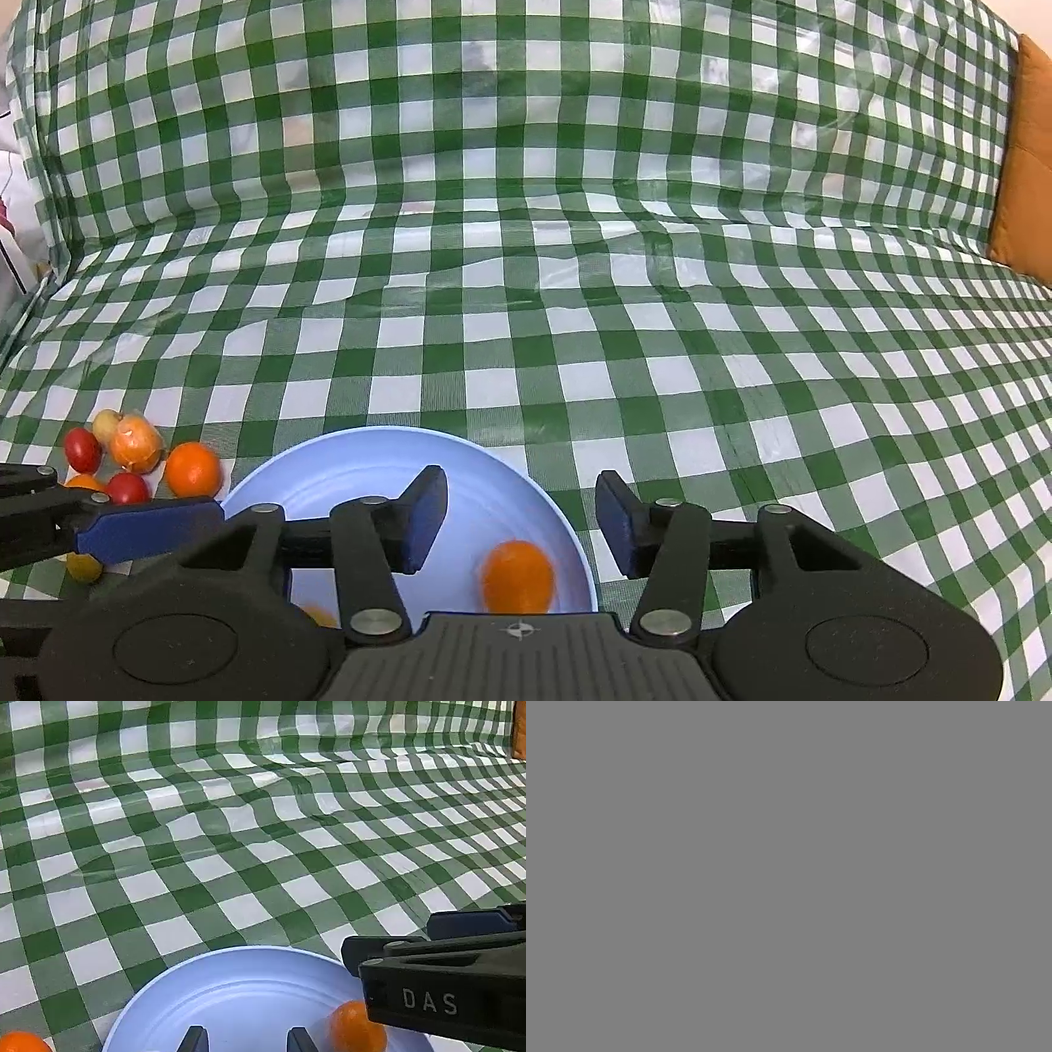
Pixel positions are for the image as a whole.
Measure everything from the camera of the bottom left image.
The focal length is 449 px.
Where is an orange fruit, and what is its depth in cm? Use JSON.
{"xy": [356, 1030], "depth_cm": 25.8}
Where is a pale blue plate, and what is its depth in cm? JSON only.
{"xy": [166, 1009], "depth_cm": 26.1}
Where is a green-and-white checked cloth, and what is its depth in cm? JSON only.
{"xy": [262, 768], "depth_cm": 51.7}
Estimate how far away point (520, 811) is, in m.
0.61
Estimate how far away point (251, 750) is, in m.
0.55
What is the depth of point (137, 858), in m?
0.37
